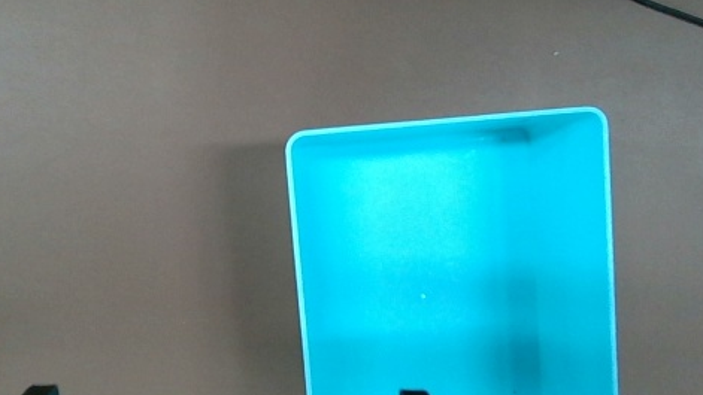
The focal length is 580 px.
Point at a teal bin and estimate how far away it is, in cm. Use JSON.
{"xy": [452, 236], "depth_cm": 52.5}
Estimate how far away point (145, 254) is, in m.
0.51
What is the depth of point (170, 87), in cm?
50.5
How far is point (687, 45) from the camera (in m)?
0.53
